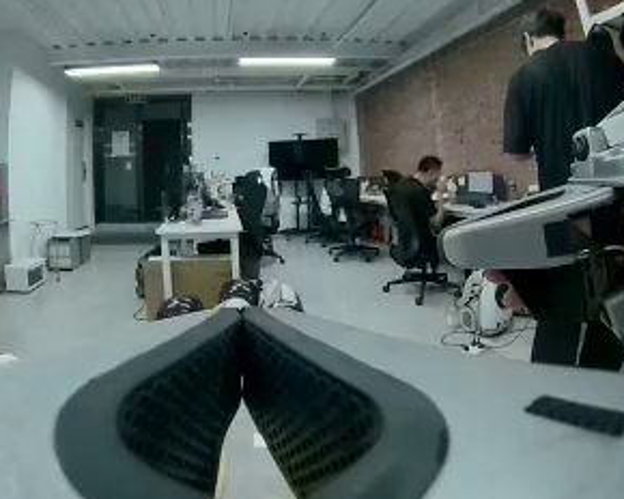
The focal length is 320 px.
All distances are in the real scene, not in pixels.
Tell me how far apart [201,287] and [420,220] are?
1855mm

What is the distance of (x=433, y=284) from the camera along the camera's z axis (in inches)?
132.29

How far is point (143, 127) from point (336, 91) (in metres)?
3.29

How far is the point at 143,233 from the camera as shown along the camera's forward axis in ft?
16.08

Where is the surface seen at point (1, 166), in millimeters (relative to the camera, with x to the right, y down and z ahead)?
(-3248, -662, 2398)

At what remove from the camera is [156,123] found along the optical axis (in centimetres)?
440.9

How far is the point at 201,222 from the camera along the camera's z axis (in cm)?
249.9

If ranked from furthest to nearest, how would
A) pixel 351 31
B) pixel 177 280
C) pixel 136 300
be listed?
pixel 351 31
pixel 136 300
pixel 177 280

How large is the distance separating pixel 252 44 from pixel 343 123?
2107mm

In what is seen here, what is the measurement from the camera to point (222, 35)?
3.40 m

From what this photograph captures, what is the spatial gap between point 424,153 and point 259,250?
8.687ft

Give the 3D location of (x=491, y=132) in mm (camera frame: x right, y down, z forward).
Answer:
(1889, -1083, 3114)

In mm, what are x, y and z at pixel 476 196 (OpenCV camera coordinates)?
(1577, -431, 3058)

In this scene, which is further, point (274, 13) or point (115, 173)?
point (115, 173)

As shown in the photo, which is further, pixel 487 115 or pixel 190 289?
pixel 487 115

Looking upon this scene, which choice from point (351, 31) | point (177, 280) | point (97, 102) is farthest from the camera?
point (97, 102)

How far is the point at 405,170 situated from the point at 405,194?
7.099 ft

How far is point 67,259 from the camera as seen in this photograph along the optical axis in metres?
3.43

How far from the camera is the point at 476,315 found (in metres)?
2.30

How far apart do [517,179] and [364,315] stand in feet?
6.13

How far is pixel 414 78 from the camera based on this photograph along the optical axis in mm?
4123

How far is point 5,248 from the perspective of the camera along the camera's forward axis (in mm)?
2556

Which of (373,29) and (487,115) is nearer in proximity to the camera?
(487,115)
